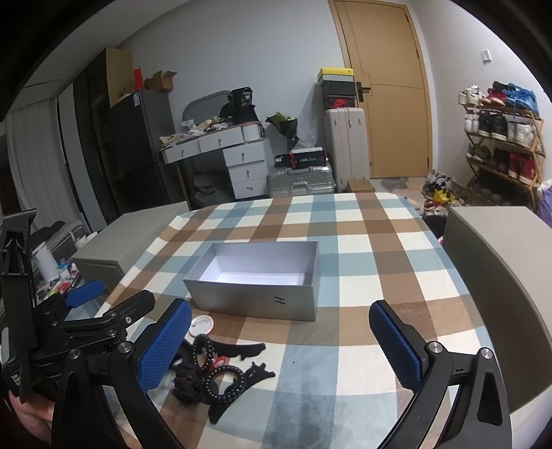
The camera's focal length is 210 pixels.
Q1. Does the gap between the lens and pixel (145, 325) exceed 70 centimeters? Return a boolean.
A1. False

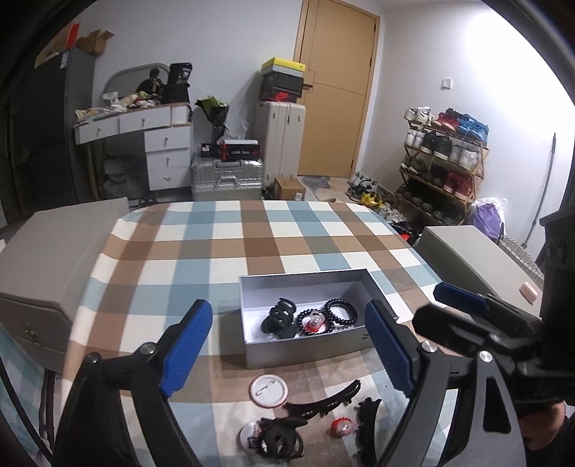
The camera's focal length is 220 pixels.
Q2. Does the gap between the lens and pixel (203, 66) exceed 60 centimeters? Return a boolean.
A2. True

